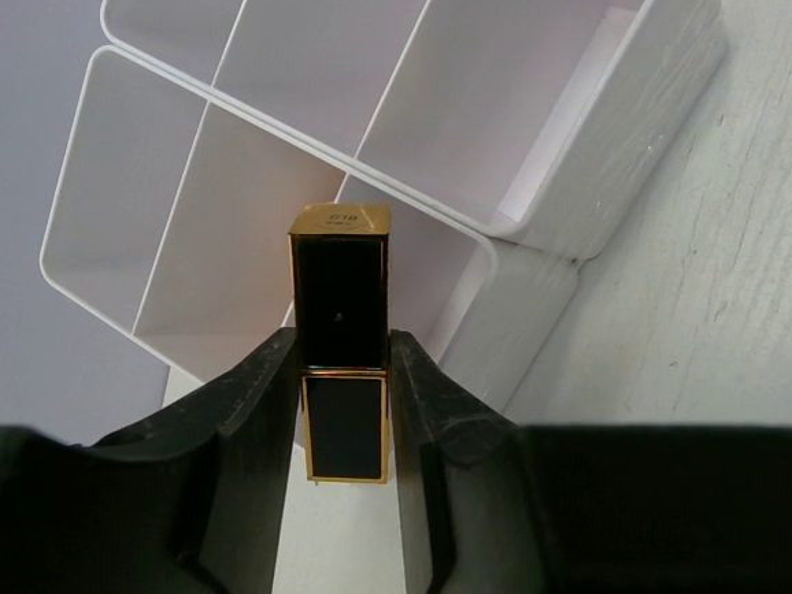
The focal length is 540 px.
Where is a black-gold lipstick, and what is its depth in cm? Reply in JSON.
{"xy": [337, 240], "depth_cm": 12.4}
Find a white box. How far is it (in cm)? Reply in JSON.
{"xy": [507, 89], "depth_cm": 18.7}
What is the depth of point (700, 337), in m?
0.18
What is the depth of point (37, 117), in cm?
29.7
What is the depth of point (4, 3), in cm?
27.2
